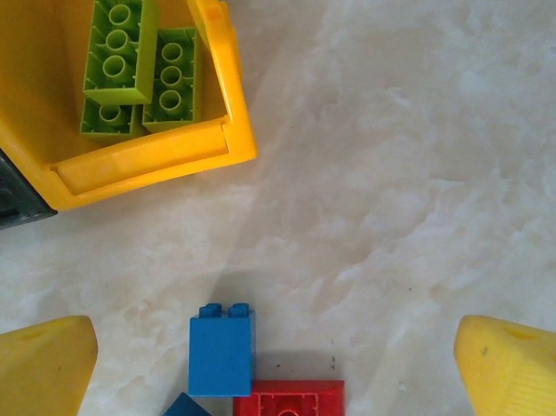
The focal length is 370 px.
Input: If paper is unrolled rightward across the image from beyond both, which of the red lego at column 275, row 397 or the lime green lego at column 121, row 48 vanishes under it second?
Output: the red lego
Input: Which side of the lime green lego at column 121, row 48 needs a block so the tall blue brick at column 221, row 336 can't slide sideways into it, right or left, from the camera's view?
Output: right
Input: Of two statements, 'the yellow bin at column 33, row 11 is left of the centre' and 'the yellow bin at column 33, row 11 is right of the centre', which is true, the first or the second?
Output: the first
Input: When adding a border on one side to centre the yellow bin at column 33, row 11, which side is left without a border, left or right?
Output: right
